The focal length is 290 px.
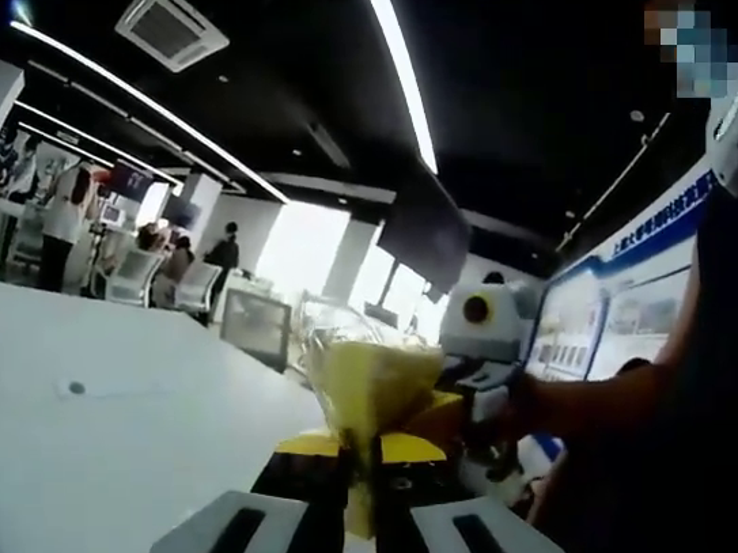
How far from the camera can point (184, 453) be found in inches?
13.06

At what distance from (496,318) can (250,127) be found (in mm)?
4012

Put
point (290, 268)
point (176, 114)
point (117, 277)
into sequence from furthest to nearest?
point (290, 268) → point (176, 114) → point (117, 277)

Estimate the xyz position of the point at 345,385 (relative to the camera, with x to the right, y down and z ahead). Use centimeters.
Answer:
(-0.9, 4.2, 10.6)

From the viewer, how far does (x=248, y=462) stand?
39.6 cm

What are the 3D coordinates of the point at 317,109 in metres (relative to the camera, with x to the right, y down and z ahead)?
(-0.539, -1.798, 2.674)

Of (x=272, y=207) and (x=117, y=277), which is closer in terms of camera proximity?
(x=117, y=277)

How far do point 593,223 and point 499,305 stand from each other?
3.322 m

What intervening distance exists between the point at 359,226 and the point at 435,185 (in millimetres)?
4014

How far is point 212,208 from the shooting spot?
17.810 ft

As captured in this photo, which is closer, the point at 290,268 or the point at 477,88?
the point at 477,88

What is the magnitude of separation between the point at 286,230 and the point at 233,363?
4668mm

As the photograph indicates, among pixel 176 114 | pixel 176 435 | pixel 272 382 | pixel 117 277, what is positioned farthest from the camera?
pixel 176 114

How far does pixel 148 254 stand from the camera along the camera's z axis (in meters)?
1.765

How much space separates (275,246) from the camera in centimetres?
517.2

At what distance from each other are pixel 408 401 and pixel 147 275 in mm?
2523

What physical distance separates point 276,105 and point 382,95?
124.7cm

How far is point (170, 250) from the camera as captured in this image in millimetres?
2763

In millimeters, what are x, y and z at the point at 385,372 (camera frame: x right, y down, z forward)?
(7, 39, 111)

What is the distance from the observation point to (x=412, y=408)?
4.84 inches

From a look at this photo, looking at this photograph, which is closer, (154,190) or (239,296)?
(239,296)

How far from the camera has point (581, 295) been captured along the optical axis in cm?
236.9

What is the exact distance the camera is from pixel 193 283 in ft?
8.290
